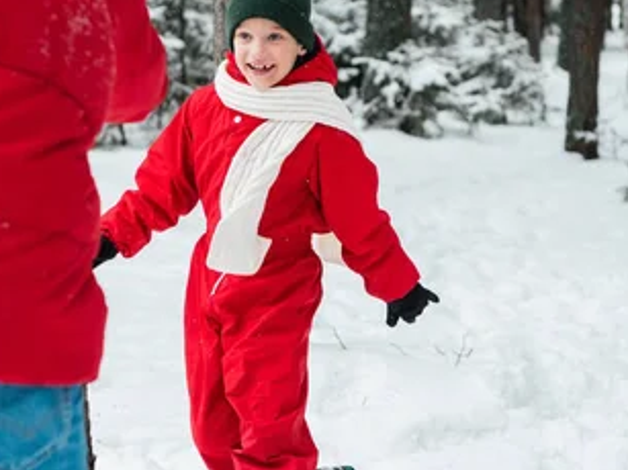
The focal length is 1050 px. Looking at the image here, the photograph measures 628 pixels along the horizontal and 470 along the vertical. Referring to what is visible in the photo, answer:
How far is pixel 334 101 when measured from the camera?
10.2 feet

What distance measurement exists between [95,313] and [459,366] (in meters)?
3.63

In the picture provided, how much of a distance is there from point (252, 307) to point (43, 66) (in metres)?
1.58

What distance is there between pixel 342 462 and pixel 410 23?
10319 mm

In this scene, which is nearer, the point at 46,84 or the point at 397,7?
the point at 46,84

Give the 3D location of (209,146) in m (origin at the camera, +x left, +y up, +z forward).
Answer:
(0.31, 0.27, 3.16)

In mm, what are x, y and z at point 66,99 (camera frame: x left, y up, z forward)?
(382, 210, 1611)

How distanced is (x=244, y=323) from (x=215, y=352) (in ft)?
0.45

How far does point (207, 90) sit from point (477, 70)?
13938 millimetres

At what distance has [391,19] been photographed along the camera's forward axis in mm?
13426

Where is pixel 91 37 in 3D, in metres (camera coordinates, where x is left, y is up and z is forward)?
(0.35, 0.31, 1.65)

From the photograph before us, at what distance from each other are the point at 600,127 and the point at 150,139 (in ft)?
24.5

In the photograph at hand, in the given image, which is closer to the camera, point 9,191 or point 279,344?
point 9,191

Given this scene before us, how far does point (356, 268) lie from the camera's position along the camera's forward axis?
310 cm

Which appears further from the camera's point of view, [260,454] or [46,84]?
[260,454]

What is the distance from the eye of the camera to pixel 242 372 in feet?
9.92

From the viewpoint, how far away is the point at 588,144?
1362 centimetres

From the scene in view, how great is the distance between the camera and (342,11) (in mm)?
14593

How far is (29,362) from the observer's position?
1.56 metres

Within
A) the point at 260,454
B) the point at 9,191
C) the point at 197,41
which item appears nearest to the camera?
the point at 9,191

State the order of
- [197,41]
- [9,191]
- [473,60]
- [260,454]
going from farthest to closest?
1. [473,60]
2. [197,41]
3. [260,454]
4. [9,191]

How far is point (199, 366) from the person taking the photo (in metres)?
3.14

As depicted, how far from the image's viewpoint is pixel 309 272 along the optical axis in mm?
3148
